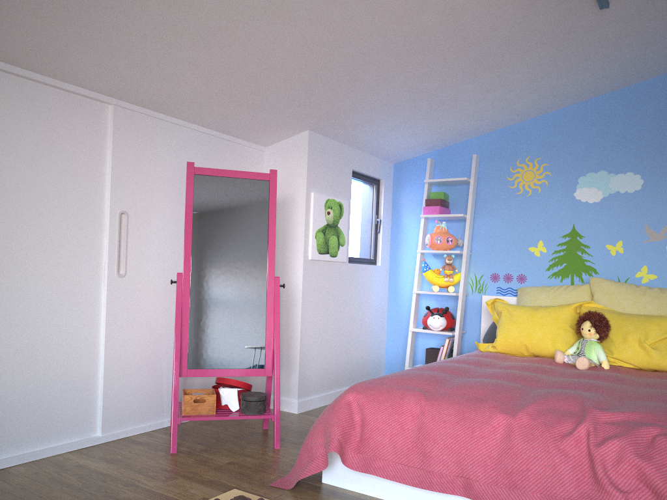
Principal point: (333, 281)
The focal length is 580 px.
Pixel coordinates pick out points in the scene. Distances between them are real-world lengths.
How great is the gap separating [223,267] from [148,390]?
814mm

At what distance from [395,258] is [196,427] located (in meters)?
2.17

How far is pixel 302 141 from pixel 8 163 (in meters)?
1.78

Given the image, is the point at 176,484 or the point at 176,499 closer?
the point at 176,499

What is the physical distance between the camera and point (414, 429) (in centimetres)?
230

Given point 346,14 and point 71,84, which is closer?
point 346,14

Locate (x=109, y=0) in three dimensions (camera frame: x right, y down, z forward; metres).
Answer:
(-0.84, -1.06, 2.17)

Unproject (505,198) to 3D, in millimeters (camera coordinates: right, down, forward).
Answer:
(1265, -616, 4250)

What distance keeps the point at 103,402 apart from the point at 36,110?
4.76 ft

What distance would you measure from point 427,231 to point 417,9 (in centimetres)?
222

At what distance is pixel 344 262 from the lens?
13.7 feet

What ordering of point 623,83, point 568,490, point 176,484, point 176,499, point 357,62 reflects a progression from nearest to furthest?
1. point 568,490
2. point 176,499
3. point 176,484
4. point 357,62
5. point 623,83

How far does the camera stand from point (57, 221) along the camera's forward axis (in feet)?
8.97

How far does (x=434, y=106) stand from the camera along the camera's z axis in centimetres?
366

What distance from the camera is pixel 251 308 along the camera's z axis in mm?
3125

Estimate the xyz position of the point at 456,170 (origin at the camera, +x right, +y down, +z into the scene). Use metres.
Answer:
(0.95, -0.86, 4.46)

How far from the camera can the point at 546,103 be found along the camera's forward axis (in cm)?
390

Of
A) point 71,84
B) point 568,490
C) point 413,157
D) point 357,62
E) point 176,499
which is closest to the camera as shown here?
point 568,490

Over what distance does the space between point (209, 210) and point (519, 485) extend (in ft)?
6.66

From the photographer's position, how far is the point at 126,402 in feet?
10.1

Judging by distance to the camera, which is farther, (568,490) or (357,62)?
(357,62)

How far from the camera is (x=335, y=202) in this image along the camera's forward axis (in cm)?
401

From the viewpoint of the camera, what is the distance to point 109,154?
9.67 ft
